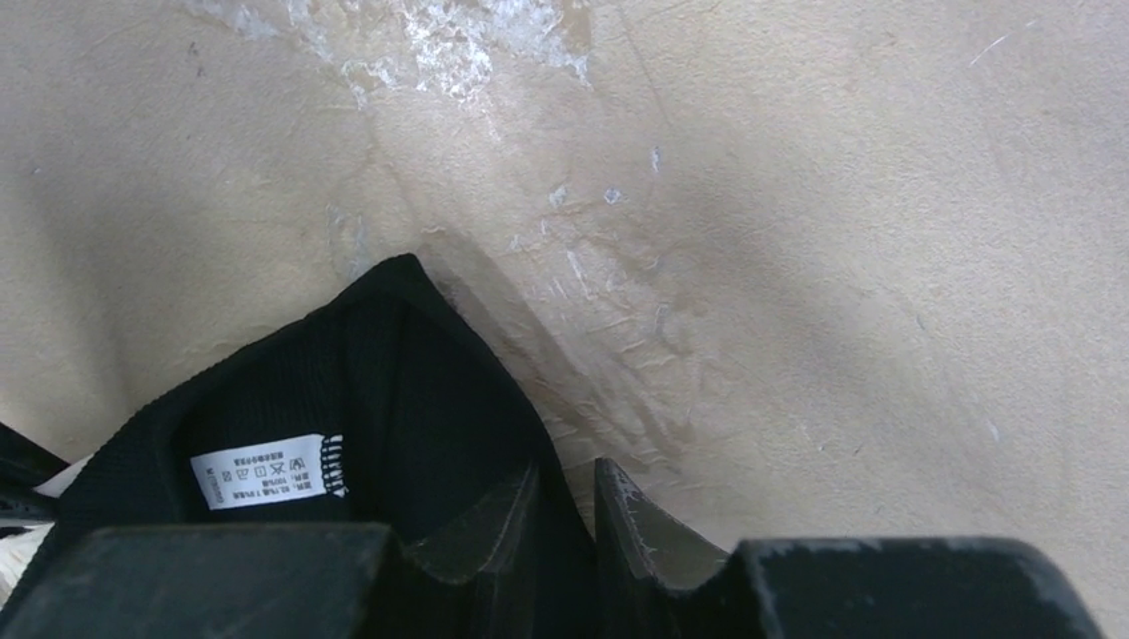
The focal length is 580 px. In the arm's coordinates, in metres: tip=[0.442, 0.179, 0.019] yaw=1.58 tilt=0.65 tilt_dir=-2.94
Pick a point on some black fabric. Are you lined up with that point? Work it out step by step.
Black fabric: at (378, 373)
Spot straight below the gripper: (570, 458)
Error right in the image ≈ -0.050 m
Error up in the image ≈ 0.023 m
Image right, in the arm's axes = (cos(yaw), sin(yaw)) = (cos(1.58), sin(1.58)) = (-0.009, 1.000)
Image up, in the arm's axes = (-sin(yaw), cos(yaw)) = (-1.000, -0.009)
Move = error right · image right + error up · image up = -0.050 · (-0.009, 1.000) + 0.023 · (-1.000, -0.009) = (-0.023, -0.050) m
New position = tip + move = (0.442, 0.179) + (-0.023, -0.050) = (0.419, 0.129) m
Length of the move = √((-0.023)² + (-0.050)²) = 0.055 m
Lined up (within 0.02 m)? 0.055 ≥ 0.02, so no
